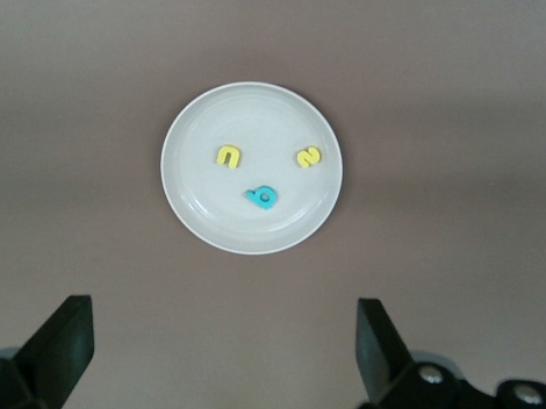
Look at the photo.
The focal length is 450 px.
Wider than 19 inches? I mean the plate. No
